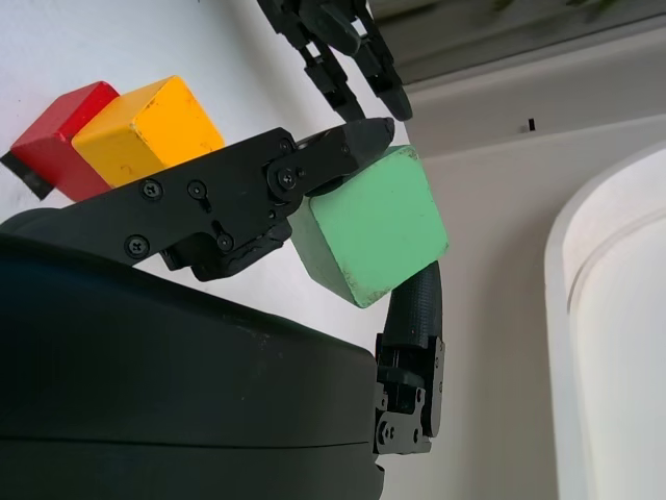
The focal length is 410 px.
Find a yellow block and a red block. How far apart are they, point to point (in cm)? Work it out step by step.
Yellow block: pixel (153, 127), depth: about 20.1 cm
Red block: pixel (43, 148), depth: about 21.9 cm
Gap in the image plane: about 6.9 cm
Depth gap = 21.9 - 20.1 = 1.8 cm
Distance = sqrt(gap in the image plane^2 + depth gap^2) = sqrt(6.9^2 + 1.8^2) = 7.1 cm
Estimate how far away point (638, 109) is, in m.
1.292
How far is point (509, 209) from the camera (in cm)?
98.1
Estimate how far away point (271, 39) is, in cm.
46.4
